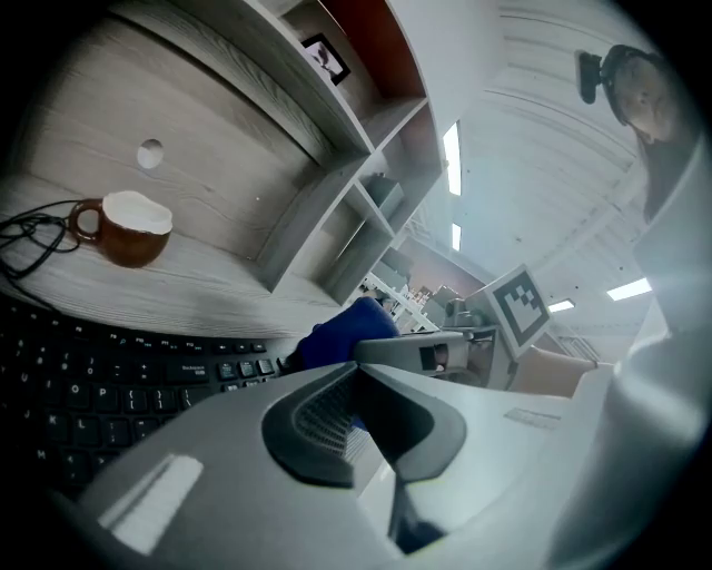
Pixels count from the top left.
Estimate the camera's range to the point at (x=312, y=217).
Estimated at 12.0 inches.
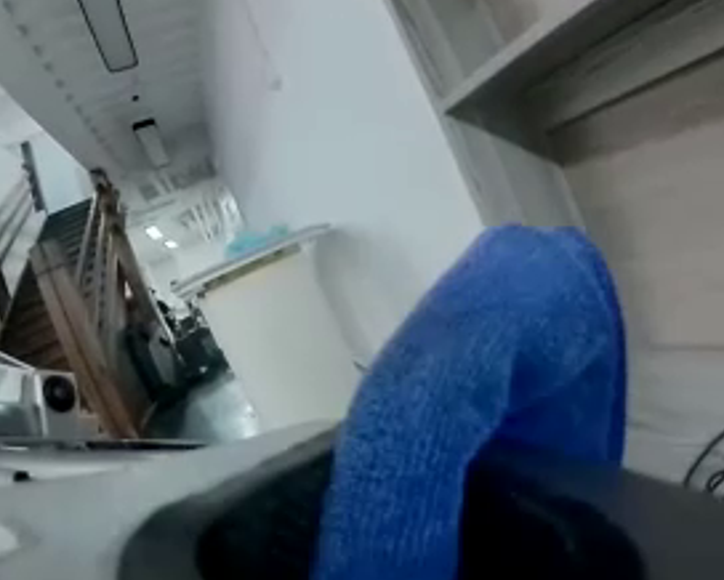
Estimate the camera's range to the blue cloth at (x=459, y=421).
Estimated at 2.9 inches.
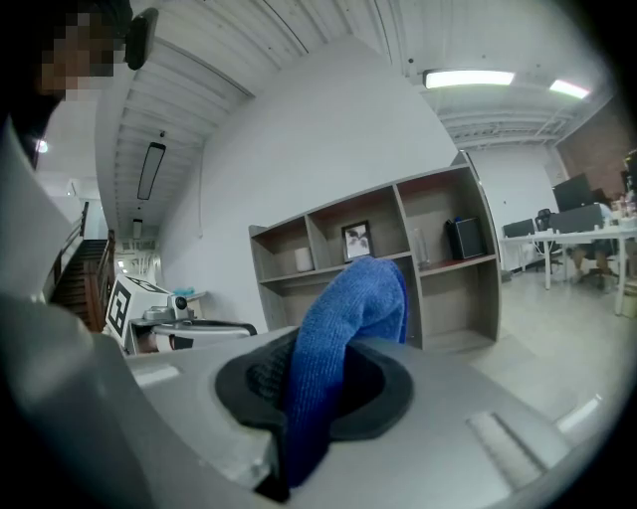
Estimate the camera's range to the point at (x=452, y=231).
Estimated at 15.6 inches.
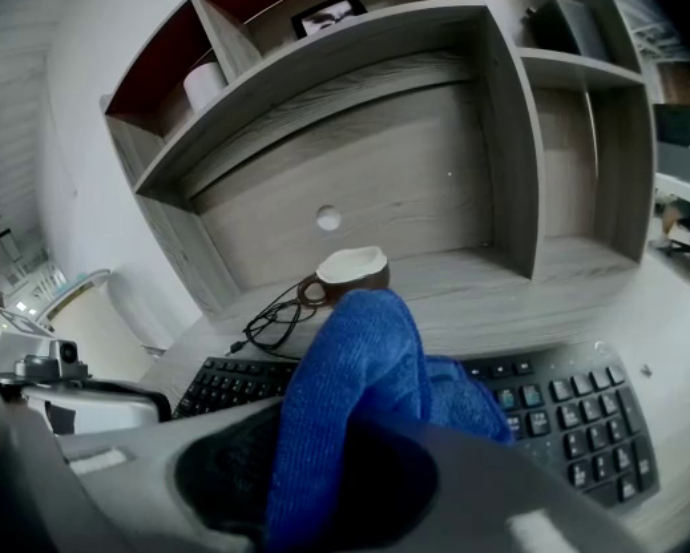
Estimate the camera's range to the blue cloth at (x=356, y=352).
Estimated at 3.0 inches.
